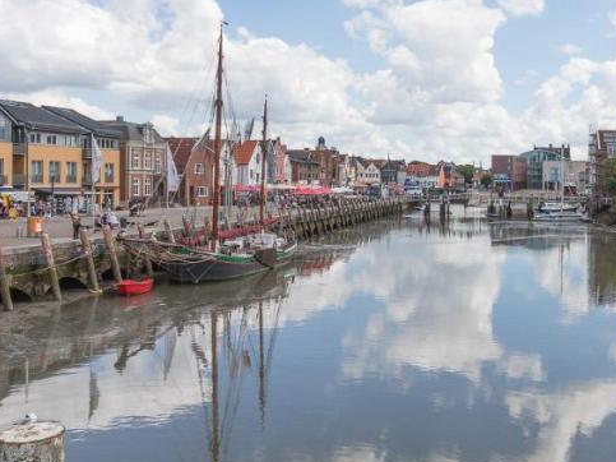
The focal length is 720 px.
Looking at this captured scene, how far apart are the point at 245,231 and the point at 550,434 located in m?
42.3

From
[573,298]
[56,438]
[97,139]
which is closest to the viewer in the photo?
[56,438]

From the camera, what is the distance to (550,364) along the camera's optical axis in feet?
74.7

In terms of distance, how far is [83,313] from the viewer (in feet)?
111

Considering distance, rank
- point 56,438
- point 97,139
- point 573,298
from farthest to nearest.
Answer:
point 97,139
point 573,298
point 56,438

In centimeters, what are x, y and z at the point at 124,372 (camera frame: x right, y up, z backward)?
(-514, -416, -2424)

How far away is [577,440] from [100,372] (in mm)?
14701

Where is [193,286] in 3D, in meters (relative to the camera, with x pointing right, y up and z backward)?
(-5.74, -2.93, -42.97)

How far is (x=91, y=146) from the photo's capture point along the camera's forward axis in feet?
249

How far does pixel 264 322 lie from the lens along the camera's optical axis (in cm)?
3226

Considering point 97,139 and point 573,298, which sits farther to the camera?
point 97,139

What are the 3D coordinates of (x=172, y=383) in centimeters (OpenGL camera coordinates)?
(-353, -431, -2275)

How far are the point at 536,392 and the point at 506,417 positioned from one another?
2552 mm

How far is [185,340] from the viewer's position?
29.0m

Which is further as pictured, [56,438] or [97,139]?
[97,139]

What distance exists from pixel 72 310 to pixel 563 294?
23813 mm

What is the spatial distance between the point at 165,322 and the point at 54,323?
395 centimetres

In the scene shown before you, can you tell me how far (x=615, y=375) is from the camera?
2107 cm

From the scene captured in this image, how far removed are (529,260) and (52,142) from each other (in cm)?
4384

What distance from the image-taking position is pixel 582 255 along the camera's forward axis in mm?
57470

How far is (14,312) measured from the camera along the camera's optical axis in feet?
110

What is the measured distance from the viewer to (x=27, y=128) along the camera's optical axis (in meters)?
67.7
